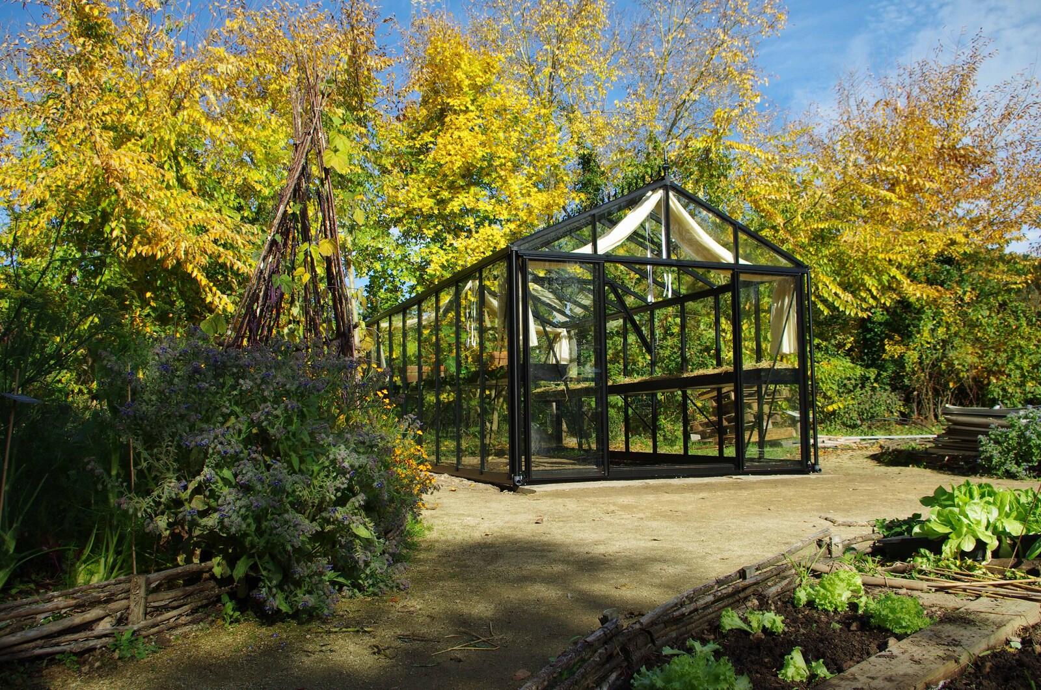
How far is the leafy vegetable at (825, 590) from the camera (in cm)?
256.2
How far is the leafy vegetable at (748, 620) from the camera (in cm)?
237.5
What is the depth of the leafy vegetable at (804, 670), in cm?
201.4
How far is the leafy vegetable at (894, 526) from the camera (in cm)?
342.9
